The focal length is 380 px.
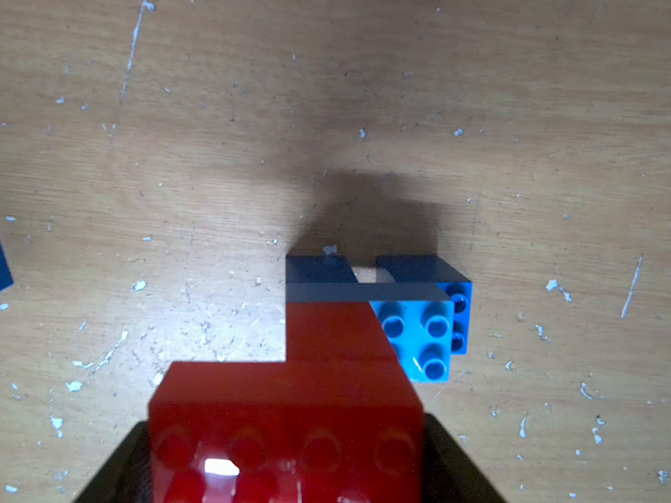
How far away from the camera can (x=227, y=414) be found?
78mm

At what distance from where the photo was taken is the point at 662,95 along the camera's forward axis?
0.663ft

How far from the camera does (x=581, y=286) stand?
222 millimetres

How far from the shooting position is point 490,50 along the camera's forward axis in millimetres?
185

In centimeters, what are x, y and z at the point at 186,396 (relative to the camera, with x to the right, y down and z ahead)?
(-3.2, 2.9, 7.9)

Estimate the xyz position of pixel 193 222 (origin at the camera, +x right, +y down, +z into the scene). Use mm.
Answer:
(-73, -14, 184)

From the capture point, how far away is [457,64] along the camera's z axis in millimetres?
184

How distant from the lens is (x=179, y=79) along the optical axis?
0.166 m

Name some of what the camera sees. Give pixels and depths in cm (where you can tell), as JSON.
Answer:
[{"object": "long red brick", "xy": [286, 414], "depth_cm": 8.1}, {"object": "giraffe", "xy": [339, 340]}]

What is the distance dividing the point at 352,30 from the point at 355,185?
2.64 inches

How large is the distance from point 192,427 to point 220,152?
0.131 m

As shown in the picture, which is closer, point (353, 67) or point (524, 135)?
point (353, 67)

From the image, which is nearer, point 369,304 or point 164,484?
point 164,484

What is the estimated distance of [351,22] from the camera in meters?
0.172

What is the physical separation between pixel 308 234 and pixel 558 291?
133 mm

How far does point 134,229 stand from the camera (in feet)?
0.590

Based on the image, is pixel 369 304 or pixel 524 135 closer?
pixel 369 304

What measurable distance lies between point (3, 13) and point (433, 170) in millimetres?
216
